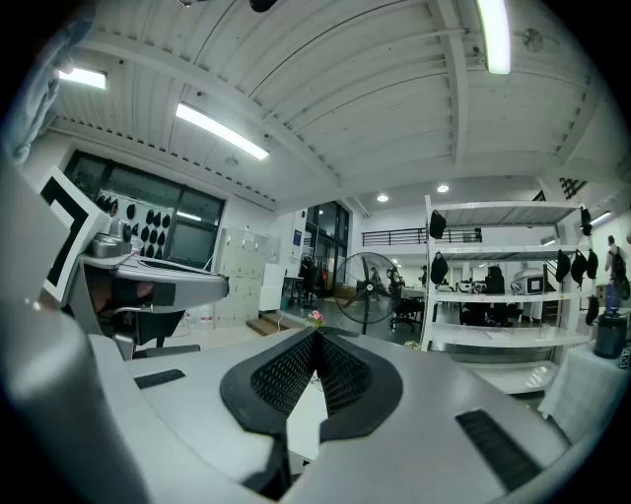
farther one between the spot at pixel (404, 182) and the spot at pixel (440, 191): the spot at pixel (440, 191)
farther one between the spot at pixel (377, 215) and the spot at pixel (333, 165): the spot at pixel (377, 215)
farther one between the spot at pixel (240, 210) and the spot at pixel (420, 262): the spot at pixel (420, 262)
